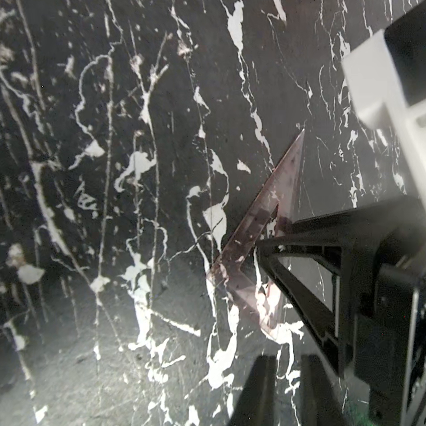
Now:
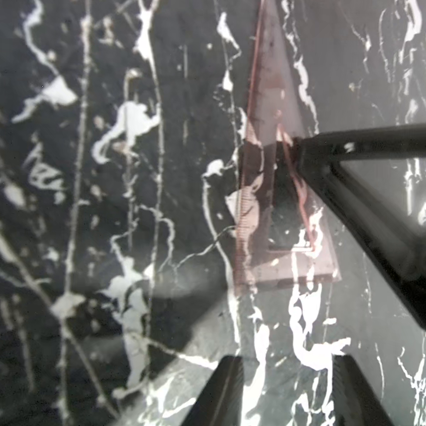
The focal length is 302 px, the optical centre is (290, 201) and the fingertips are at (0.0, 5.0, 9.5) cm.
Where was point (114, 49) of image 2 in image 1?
[127, 119]
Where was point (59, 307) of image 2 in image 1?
[94, 285]
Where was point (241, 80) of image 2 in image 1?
[211, 130]
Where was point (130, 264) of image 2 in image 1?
[138, 258]
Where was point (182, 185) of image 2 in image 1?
[172, 204]
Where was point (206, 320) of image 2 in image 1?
[191, 299]
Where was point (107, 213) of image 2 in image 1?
[123, 224]
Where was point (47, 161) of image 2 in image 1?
[88, 192]
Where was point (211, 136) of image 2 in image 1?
[191, 169]
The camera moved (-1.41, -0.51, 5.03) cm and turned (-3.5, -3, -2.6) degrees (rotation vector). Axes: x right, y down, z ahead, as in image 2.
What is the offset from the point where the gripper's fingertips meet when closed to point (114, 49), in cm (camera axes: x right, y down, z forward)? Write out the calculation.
Same point in image 1: (127, 119)
Lens distortion: small
With the camera's turn undone = (127, 119) rotated by (3.5, 3, 2.6) degrees = (148, 94)
Shift in y = 94 - 49 = 45 px
Pixels from centre = 94 - 201 = -107 px
Depth = (focal length * move down - pixels from centre * move ahead) / shift = (302 * (-0.51) - (-107) * 5.03) / 45 = (-154.02 - (-538.21)) / 45 = 384.19 / 45 = 8.5 cm
Right of the camera: about -5.0 cm
Down from the camera: about -4.0 cm
Offset = (right, down, depth) - fingertips = (-5.0, -4.0, 8.5) - (0.0, 5.0, 9.5) = (-5.0, -9.0, -1.0) cm
Is that point where the fingertips would close? no
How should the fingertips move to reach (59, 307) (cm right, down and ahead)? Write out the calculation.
Same point in image 1: (94, 285)
Lens distortion: small
With the camera's turn undone = (94, 285) rotated by (3.5, 3, 2.6) degrees = (115, 255)
Shift in x = 115 - 59 = 56 px
Pixels from centre = 115 - 290 = -175 px
Depth = (focal length * move right - pixels from centre * move ahead) / shift = (302 * (-1.41) - (-175) * 5.03) / 56 = (-425.82 - (-880.25)) / 56 = 454.43 / 56 = 8.1 cm
Right of the camera = (x - centre x) * depth / focal length = (59 - 290) * 8.1 / 302 = -6.2 cm
Down from the camera = (y - centre y) * depth / focal length = (307 - 201) * 8.1 / 302 = 2.8 cm
Offset = (right, down, depth) - fingertips = (-6.2, 2.8, 8.1) - (0.0, 5.0, 9.5) = (-6.2, -2.2, -1.4) cm
Is that point where the fingertips would close? no
